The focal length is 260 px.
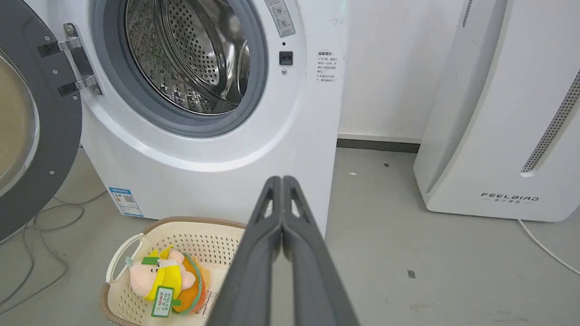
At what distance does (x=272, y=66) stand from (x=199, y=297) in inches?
18.66

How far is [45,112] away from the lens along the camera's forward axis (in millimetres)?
430

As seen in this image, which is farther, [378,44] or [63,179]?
[378,44]

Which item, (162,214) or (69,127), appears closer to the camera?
(69,127)

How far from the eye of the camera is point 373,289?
603 millimetres

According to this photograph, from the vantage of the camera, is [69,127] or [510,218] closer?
[69,127]

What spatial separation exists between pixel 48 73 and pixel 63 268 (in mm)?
518

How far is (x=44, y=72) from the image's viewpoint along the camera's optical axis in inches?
16.59

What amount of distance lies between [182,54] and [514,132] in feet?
2.892

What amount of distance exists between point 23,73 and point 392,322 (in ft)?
2.717

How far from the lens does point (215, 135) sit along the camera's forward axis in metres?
0.550

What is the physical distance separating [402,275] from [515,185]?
37.0 centimetres

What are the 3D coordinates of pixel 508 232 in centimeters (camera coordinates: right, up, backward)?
(60.6, -19.3, -72.8)

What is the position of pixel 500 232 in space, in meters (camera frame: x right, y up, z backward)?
(0.584, -0.193, -0.729)

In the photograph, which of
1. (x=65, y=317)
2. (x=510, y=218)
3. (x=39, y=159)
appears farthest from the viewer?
(x=510, y=218)

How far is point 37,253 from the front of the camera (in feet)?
2.198

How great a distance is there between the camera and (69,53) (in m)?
0.463

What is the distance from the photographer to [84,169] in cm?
99.4

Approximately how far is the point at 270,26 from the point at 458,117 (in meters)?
0.500

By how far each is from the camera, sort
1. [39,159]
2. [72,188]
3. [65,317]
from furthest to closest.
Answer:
[72,188] → [65,317] → [39,159]

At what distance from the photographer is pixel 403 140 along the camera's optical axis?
3.338ft

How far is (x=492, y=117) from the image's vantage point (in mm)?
573

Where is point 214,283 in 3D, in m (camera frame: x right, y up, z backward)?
(-0.179, -0.282, -0.592)
